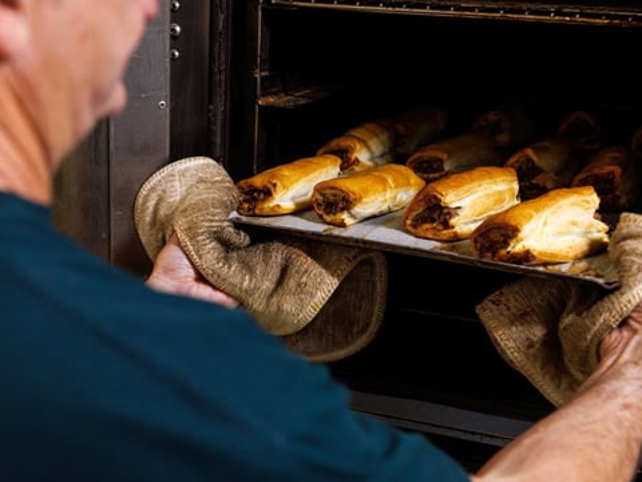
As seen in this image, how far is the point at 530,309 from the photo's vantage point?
202cm

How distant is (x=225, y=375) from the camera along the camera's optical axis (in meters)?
0.95

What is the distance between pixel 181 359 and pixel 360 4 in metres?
1.39

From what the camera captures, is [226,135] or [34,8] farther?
[226,135]

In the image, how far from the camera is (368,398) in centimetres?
225

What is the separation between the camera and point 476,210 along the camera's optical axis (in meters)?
2.12

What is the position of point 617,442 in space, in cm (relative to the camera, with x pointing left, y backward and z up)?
(-41, -153, -28)

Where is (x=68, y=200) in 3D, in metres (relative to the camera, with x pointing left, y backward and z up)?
(0.49, -2.18, 0.08)

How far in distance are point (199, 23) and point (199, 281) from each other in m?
0.51

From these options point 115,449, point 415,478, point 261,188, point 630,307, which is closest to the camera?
point 115,449

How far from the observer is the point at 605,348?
188 cm

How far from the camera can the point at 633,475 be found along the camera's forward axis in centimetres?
155

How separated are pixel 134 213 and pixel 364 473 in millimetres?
1312

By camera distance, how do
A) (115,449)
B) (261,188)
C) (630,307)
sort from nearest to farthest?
(115,449) < (630,307) < (261,188)

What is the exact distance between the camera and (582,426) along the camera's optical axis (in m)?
1.55

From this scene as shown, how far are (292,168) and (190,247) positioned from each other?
263 mm

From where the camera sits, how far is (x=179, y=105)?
222 cm

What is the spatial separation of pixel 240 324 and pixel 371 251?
1.21 metres

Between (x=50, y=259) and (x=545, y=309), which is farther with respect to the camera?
(x=545, y=309)

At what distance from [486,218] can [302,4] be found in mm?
547

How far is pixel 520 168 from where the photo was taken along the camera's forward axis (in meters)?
2.47

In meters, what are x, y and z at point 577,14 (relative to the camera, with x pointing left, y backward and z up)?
(-0.48, -2.07, 0.42)
